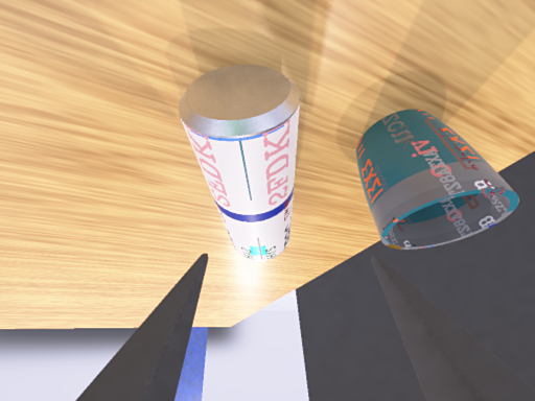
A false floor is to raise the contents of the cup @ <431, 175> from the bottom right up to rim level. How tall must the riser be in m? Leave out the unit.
0.061
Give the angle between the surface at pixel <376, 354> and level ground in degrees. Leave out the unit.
90
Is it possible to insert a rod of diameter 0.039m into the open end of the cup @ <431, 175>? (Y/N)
Y
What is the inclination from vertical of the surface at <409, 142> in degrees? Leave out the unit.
4
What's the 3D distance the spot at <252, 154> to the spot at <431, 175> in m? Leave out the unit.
0.084
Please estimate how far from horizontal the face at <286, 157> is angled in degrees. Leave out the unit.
49
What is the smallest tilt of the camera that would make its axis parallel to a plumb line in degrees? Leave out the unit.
54
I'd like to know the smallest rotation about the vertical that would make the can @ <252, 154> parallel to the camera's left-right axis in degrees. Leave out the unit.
87
